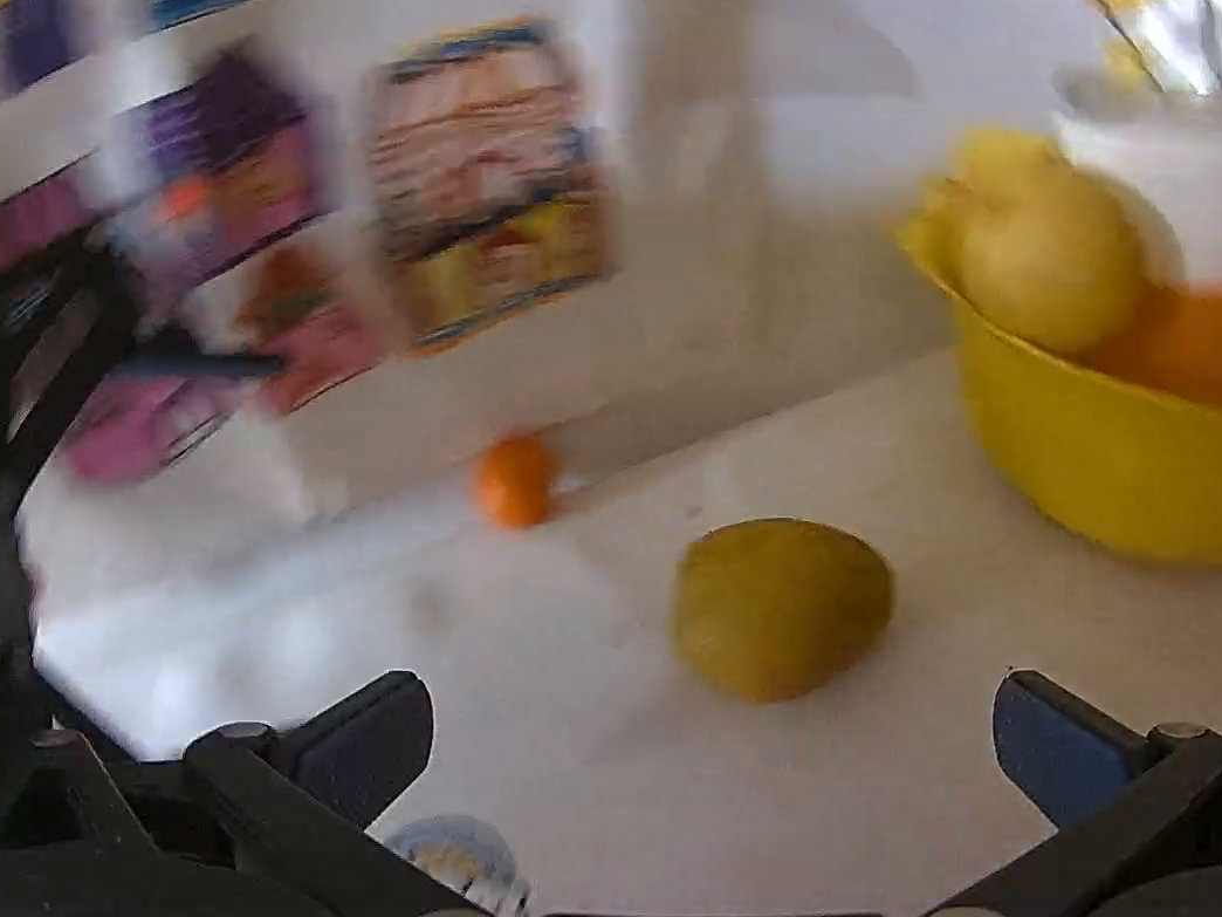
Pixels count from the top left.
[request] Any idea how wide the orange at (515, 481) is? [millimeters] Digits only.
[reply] 30
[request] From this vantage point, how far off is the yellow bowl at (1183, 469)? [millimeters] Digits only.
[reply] 232
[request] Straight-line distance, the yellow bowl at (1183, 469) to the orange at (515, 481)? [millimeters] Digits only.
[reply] 228
